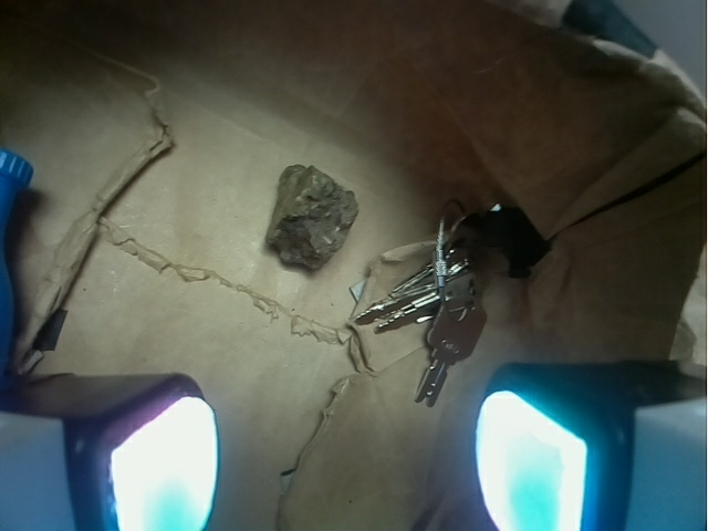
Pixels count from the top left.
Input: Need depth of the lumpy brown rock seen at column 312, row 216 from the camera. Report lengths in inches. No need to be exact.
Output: 5
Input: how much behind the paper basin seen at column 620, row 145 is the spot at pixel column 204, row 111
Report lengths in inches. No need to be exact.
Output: 2
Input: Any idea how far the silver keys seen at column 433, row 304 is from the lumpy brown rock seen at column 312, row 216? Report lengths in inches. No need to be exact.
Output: 3
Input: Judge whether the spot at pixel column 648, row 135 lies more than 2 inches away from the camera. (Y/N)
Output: Y.
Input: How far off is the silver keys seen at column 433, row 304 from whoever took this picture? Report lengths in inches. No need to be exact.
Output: 6
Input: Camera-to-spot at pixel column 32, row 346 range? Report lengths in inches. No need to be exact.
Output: 4
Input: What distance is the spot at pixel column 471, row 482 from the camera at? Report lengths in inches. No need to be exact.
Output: 6
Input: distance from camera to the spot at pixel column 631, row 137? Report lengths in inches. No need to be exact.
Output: 3
